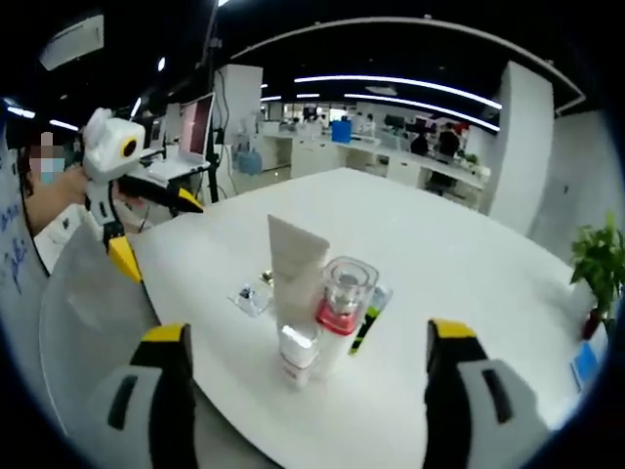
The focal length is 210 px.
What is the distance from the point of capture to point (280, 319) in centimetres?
19.9

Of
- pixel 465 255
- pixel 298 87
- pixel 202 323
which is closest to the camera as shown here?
pixel 202 323

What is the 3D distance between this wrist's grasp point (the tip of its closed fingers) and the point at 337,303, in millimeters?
20

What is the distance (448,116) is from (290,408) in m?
6.16

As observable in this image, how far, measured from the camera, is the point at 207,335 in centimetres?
24.2

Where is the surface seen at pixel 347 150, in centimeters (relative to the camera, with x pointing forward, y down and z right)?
(277.7, -119.3, 56.1)

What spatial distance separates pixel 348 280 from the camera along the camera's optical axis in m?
0.14

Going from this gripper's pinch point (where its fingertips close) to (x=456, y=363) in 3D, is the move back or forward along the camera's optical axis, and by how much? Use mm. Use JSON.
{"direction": "back", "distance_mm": 75}

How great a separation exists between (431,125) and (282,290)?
16.321ft

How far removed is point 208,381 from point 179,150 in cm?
91.3

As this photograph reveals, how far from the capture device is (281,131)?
135.08 inches

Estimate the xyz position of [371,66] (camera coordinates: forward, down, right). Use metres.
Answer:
(3.283, -3.700, 1.404)

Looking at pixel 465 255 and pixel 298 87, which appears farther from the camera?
pixel 298 87

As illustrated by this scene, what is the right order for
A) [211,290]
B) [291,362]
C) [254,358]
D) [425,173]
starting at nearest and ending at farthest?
[291,362] < [254,358] < [211,290] < [425,173]

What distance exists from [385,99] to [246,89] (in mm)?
3631

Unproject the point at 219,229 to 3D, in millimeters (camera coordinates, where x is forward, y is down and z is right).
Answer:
(497, -10, -231)

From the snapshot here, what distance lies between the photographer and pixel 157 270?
341 millimetres

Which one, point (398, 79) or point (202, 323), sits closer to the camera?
point (202, 323)

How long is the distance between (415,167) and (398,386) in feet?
7.47

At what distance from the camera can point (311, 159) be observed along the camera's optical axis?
2846mm

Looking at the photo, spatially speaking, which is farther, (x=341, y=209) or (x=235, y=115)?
(x=235, y=115)

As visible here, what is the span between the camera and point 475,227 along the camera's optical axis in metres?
0.62

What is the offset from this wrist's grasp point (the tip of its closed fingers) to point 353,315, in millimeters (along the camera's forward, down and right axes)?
(21, 9, 23)

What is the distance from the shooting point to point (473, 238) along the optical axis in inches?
21.18

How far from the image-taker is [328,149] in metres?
2.62

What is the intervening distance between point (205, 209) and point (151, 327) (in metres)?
0.43

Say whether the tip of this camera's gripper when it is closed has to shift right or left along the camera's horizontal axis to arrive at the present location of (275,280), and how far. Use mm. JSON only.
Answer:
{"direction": "left", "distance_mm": 41}
